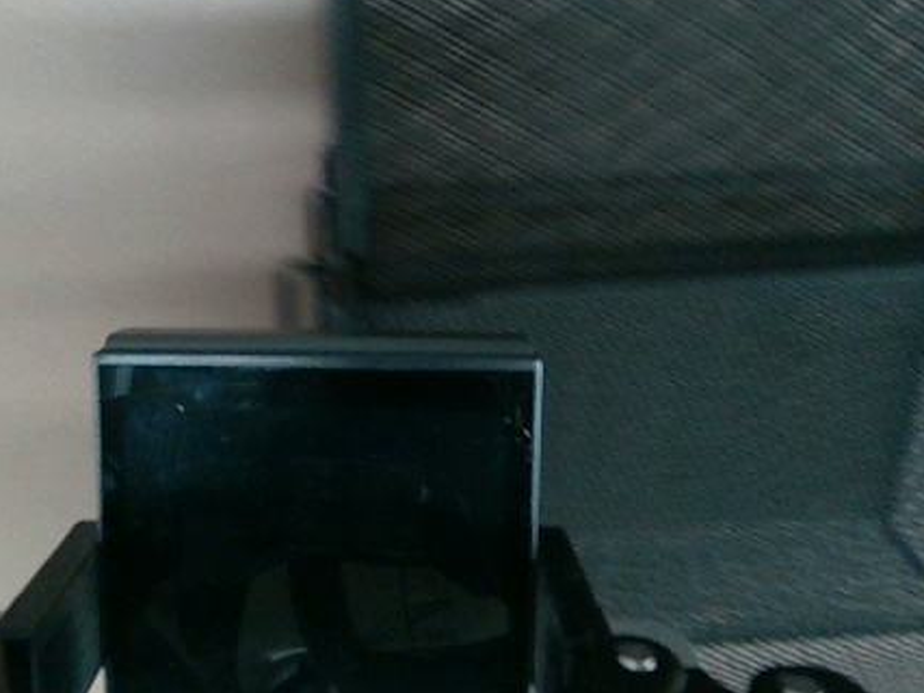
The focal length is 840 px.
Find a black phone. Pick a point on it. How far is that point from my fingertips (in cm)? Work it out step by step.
Where the fingertips would meet: pixel (326, 555), depth ~ 16.4 cm
Black phone: pixel (321, 522), depth ~ 13.9 cm
Forward = object depth - fingertip depth = 13.9 - 16.4 = -2.5 cm
Right of the fingertips ~ 0.1 cm
Down from the fingertips ~ -1.4 cm
Straight-line distance = sqrt(forward**2 + right**2 + down**2) = sqrt((-2.5)**2 + 0.1**2 + (-1.4)**2) = 2.9 cm
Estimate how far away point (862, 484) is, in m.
0.373
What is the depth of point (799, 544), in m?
0.381
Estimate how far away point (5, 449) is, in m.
0.354
